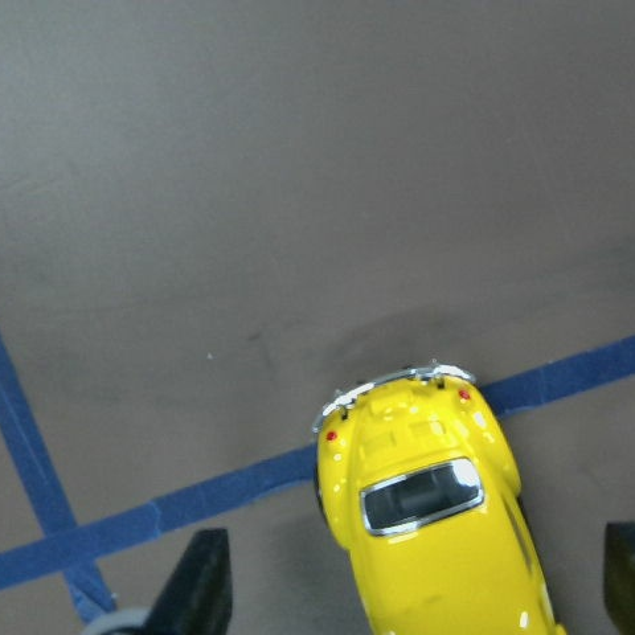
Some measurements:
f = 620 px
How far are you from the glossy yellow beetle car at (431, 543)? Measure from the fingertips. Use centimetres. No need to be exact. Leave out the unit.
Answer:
3
